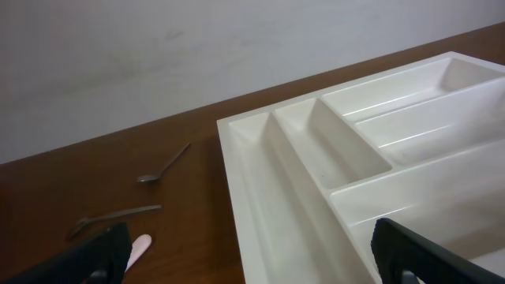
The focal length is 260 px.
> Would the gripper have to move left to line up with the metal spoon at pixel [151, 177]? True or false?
True.
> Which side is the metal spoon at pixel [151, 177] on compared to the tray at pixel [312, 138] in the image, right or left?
Left.
